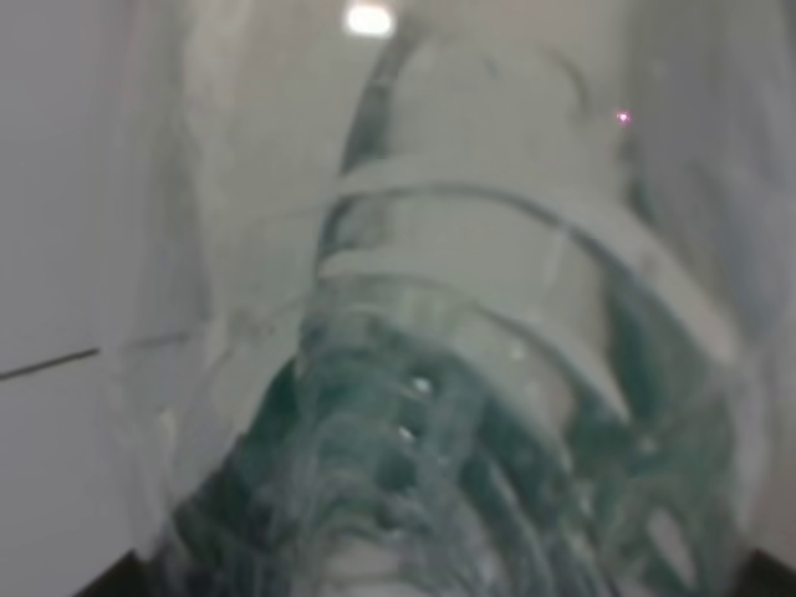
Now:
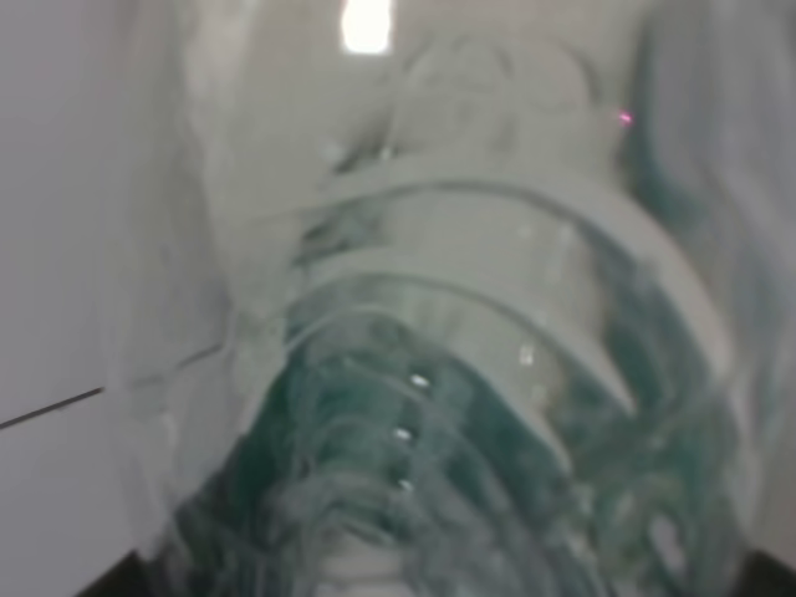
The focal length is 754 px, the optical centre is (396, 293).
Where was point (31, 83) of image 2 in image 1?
[24, 36]
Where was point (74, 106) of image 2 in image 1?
[64, 63]
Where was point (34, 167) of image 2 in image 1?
[18, 120]
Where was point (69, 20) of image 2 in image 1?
out of view
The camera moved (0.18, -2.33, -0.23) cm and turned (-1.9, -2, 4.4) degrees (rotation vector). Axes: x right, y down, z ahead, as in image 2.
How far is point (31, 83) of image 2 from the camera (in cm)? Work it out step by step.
In image 1: (24, 36)
Lens distortion: small
With the camera's turn undone = (24, 36) rotated by (1.9, 2, -4.4) degrees = (33, 41)
Shift in y = 41 - 83 = -42 px
Pixels from centre = 41 - 293 = -252 px
Depth = (focal length * move down - pixels from centre * move ahead) / shift = (754 * (-2.33) - (-252) * (-0.23)) / (-42) = (-1756.82 - 57.96) / (-42) = -1814.78 / (-42) = 43.2 cm
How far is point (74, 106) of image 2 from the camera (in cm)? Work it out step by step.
In image 1: (64, 63)
Lens distortion: small
With the camera's turn undone = (64, 63) rotated by (1.9, 2, -4.4) degrees = (74, 64)
Shift in y = 64 - 106 = -42 px
Pixels from centre = 64 - 293 = -229 px
Depth = (focal length * move down - pixels from centre * move ahead) / shift = (754 * (-2.33) - (-229) * (-0.23)) / (-42) = (-1756.82 - 52.67) / (-42) = -1809.49 / (-42) = 43.1 cm
